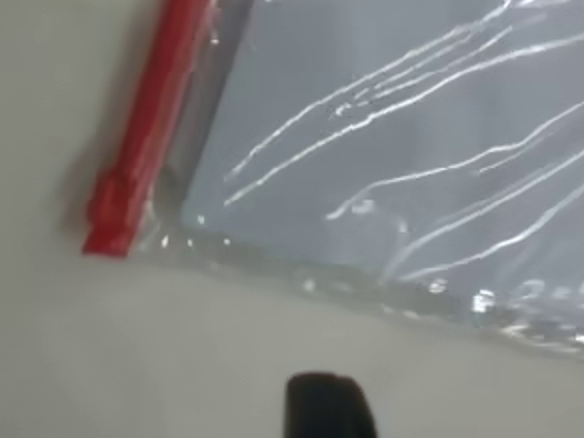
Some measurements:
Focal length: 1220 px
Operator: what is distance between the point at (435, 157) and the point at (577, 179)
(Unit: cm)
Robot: 3.6 centimeters
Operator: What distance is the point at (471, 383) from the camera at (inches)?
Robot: 11.8 inches
